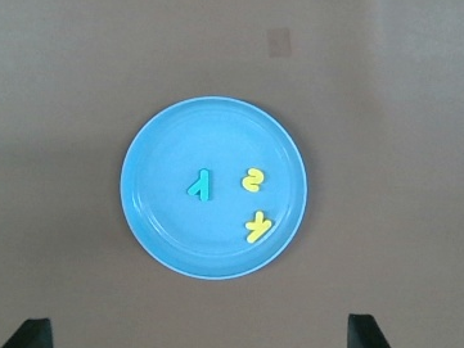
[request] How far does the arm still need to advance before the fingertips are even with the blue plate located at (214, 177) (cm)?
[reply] 38.2 centimetres
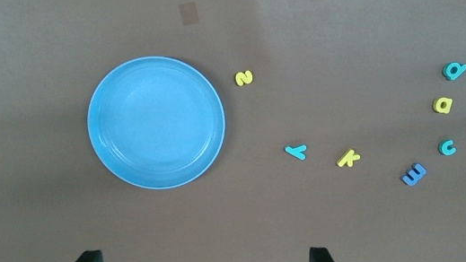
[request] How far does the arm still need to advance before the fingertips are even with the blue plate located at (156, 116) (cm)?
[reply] 36.4 centimetres
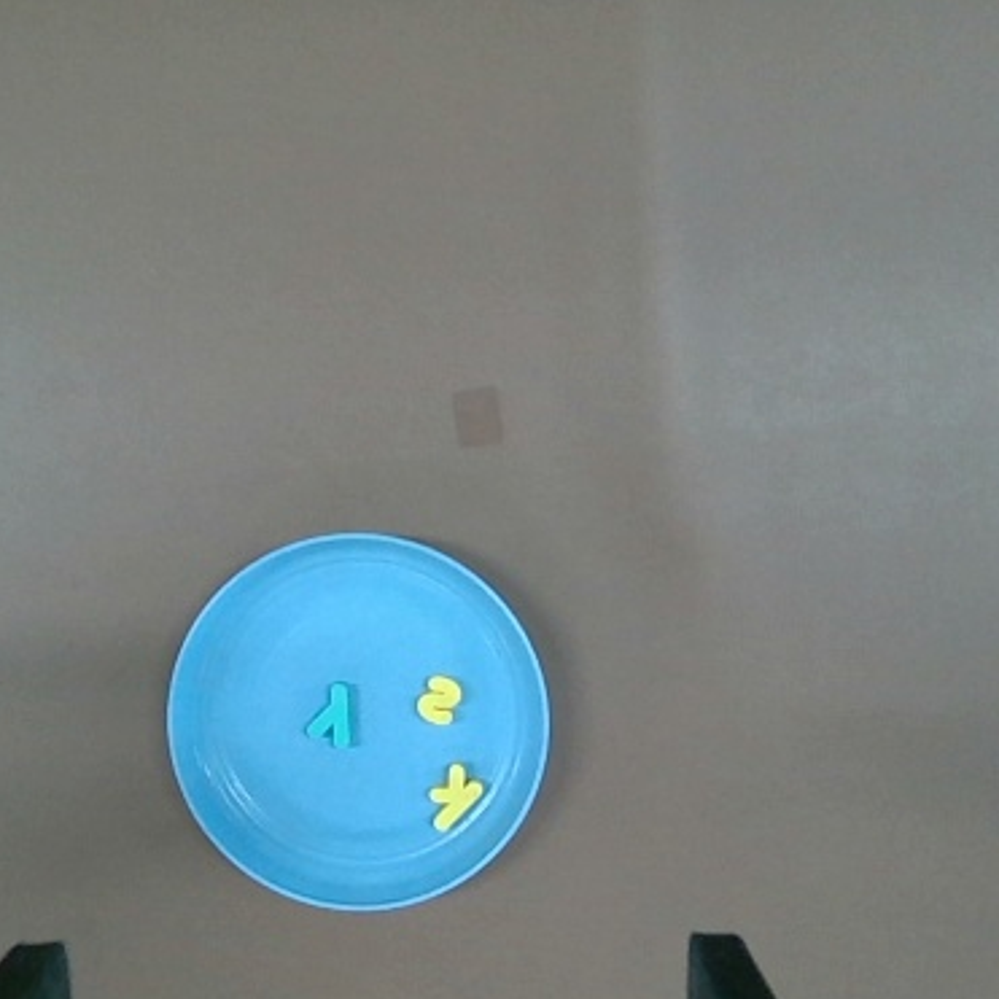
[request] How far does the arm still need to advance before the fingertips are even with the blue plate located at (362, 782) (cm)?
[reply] 39.0 centimetres
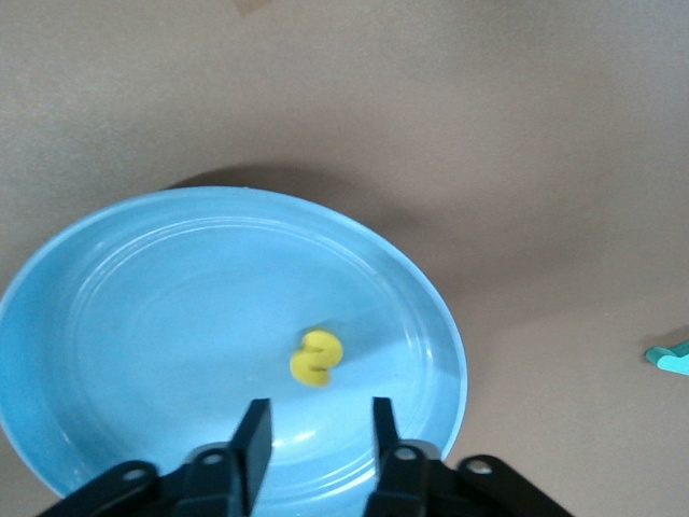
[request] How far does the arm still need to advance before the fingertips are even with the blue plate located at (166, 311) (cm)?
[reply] 1.9 centimetres
